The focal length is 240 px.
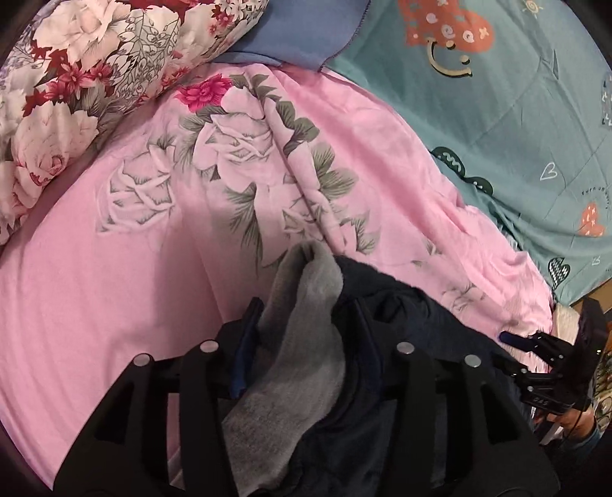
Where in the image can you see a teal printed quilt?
[516, 115]

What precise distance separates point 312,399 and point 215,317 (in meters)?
0.064

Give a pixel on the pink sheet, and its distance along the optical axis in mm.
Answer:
(115,267), 96 mm

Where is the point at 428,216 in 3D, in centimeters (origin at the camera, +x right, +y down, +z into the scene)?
(11.3, -2.5, 19.6)

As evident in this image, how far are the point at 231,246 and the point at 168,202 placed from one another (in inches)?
1.89

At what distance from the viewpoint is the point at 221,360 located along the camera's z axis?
0.240 ft

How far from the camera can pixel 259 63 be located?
0.678 feet

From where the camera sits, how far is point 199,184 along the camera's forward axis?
0.135 metres

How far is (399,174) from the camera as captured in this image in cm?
19.8

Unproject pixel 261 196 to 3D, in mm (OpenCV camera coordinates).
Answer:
(-29, -31, 151)

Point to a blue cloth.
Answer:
[301,34]

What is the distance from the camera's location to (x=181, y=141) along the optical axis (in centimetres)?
13.9

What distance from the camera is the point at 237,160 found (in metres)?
0.155

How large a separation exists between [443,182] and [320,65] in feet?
0.655

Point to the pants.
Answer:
(402, 325)

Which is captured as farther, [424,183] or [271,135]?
[424,183]

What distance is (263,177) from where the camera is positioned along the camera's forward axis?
157 millimetres

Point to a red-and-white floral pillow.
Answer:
(76, 76)

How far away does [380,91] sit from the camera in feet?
1.008

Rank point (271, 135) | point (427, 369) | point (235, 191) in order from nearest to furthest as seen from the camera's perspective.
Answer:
point (427, 369)
point (235, 191)
point (271, 135)

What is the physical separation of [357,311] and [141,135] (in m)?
0.190

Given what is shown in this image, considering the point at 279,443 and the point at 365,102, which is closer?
the point at 279,443
